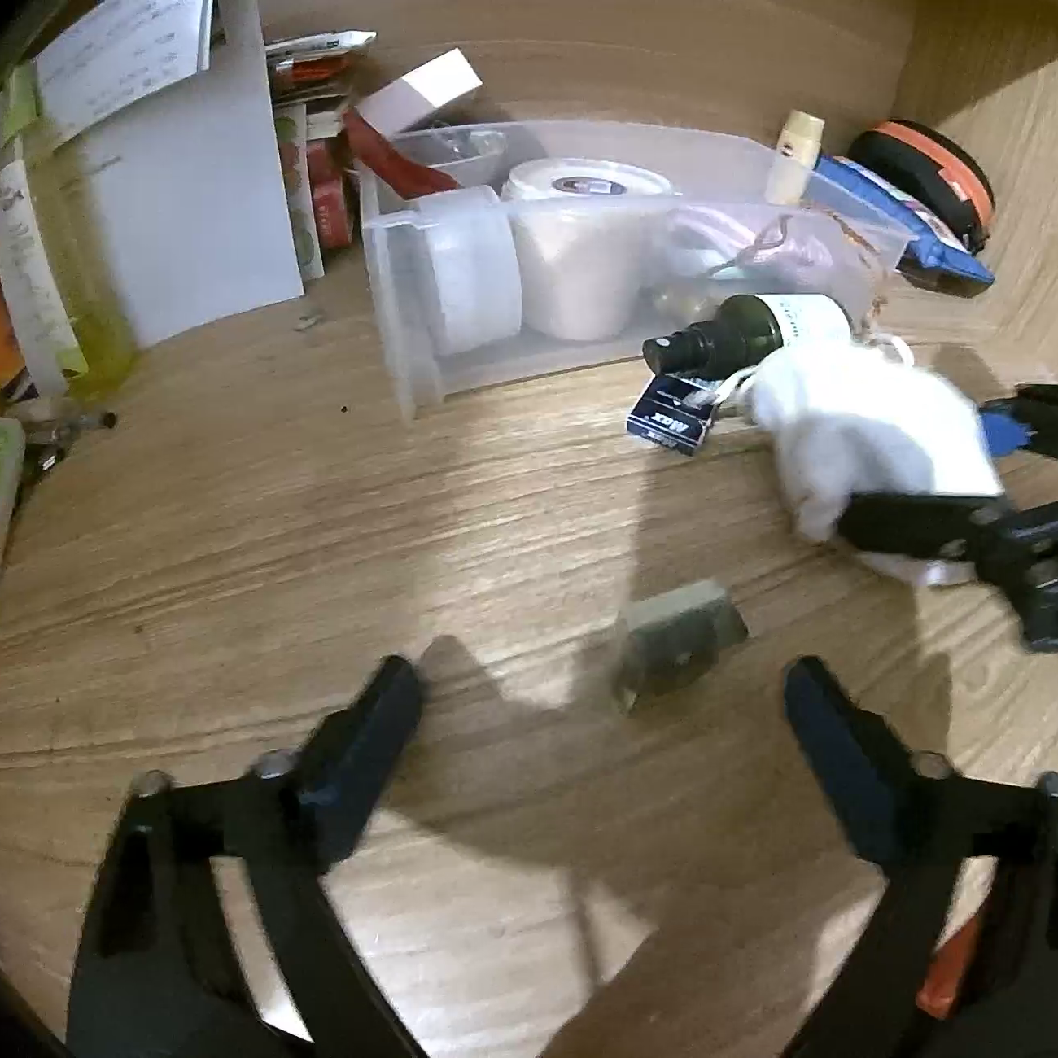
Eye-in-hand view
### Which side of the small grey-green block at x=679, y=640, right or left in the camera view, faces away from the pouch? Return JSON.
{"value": "left"}

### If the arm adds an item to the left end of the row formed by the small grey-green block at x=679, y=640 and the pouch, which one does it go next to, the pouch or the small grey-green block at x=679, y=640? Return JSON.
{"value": "the small grey-green block"}

